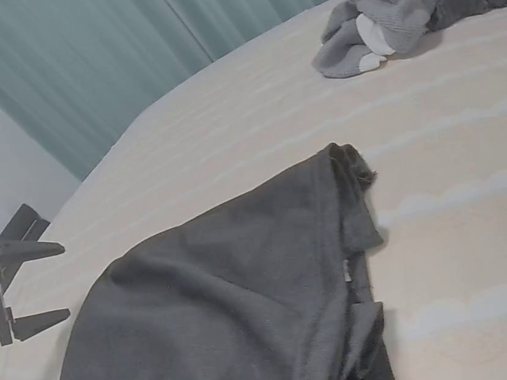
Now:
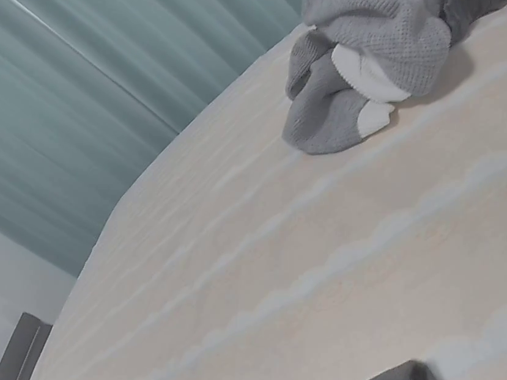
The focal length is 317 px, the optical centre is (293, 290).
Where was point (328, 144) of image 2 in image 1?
[339, 72]
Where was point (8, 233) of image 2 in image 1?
[23, 125]
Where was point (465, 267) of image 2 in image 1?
[387, 122]
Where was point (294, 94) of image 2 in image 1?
[325, 40]
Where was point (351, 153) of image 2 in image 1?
[351, 79]
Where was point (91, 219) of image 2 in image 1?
[109, 126]
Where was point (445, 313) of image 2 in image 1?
[372, 137]
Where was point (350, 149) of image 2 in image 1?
[351, 77]
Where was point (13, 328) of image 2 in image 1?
[10, 218]
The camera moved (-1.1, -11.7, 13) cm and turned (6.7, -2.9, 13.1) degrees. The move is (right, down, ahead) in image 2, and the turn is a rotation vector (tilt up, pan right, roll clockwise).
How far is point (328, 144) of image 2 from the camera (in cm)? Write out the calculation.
Same point in image 1: (339, 72)
Lens distortion: too large to triangulate
Depth ≈ 23.3 cm
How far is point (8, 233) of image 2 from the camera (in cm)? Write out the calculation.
Same point in image 1: (23, 125)
Lens distortion: too large to triangulate
Depth ≈ 190.2 cm
